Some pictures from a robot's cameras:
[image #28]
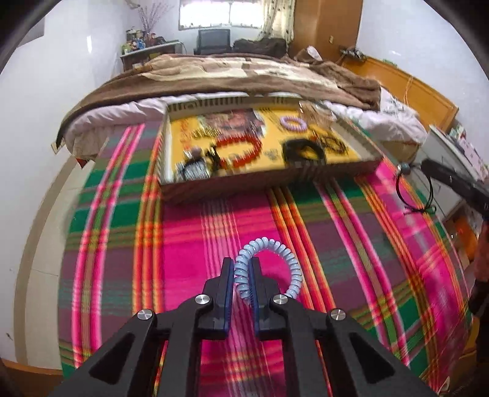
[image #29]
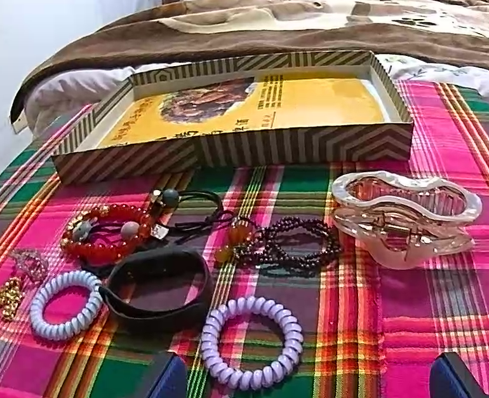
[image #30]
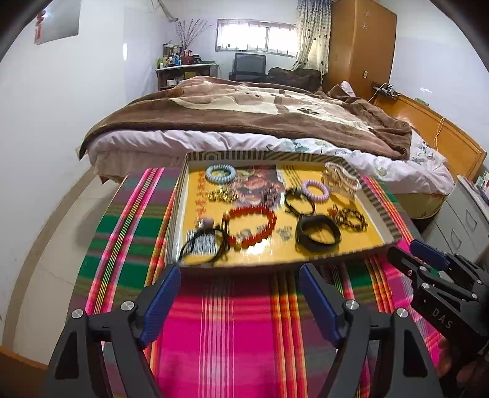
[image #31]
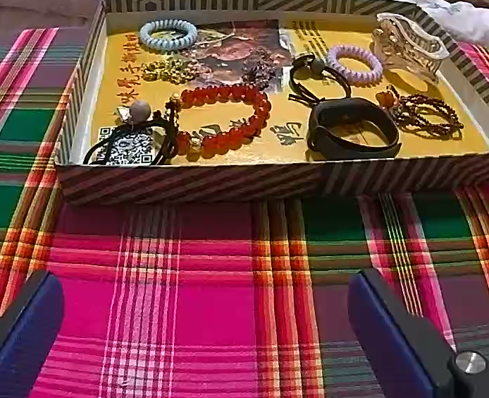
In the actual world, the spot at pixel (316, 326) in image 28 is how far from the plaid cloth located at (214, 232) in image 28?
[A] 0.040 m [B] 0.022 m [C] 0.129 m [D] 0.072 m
C
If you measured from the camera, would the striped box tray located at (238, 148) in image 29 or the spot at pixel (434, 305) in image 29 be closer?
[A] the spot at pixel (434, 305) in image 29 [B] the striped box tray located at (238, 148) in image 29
A
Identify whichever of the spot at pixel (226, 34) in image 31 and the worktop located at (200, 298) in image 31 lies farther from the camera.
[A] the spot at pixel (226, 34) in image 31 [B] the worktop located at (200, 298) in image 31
A
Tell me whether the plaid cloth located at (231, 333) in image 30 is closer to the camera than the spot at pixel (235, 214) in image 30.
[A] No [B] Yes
B
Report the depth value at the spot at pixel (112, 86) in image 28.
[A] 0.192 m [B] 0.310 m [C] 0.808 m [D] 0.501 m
D
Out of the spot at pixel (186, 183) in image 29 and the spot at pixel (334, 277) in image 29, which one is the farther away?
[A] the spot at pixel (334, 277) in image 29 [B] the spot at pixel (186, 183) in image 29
B
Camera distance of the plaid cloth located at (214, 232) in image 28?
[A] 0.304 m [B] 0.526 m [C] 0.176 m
C
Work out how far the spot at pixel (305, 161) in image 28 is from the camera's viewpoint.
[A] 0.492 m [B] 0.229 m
B
